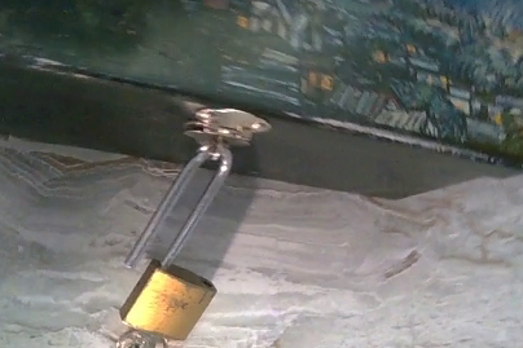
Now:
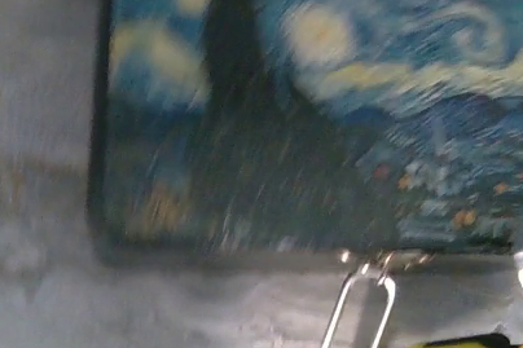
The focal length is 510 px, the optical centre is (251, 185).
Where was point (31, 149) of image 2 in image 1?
out of view
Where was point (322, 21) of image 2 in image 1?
out of view
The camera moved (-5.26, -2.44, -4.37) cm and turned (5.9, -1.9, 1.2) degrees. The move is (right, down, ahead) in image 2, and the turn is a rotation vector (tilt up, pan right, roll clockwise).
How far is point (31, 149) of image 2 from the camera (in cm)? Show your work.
Match in image 1: out of view, so can't triangulate
Depth by eye ≈ 24.7 cm
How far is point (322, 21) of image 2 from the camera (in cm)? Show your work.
Match in image 1: out of view, so can't triangulate
Depth by eye ≈ 21.2 cm
